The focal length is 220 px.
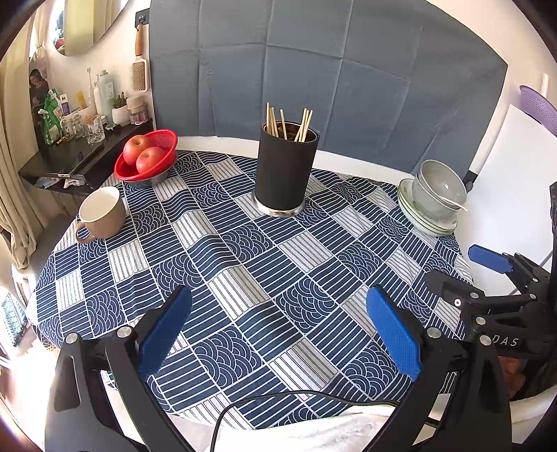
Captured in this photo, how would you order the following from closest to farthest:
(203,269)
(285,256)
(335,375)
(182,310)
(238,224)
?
(182,310) → (335,375) → (203,269) → (285,256) → (238,224)

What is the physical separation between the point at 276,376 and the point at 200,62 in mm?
749

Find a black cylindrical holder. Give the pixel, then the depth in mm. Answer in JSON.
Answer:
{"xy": [285, 170], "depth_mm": 371}

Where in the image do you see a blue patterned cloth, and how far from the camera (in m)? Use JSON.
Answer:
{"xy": [244, 264], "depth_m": 0.354}

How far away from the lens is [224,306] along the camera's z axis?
0.980ft

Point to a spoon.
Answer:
(451,201)

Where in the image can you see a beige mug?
(101, 212)

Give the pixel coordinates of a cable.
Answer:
[279, 394]

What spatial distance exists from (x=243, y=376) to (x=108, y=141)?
0.713 metres

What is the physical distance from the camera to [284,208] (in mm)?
437

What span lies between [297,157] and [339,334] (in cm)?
29.2

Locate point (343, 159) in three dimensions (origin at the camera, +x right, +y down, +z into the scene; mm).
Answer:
(211, -218, 662)

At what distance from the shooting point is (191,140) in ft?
2.153

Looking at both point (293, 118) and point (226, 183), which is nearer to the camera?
point (226, 183)

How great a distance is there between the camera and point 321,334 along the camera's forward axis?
0.943 feet

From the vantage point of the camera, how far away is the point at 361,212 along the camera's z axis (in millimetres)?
487

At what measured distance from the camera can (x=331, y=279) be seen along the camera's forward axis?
0.355 meters

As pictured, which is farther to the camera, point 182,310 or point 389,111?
point 389,111

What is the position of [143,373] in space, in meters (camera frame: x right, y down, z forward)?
(-0.049, 0.054, 0.053)

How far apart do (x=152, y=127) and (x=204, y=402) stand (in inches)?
31.52

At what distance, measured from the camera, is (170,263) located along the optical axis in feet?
1.090

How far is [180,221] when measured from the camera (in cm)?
39.7
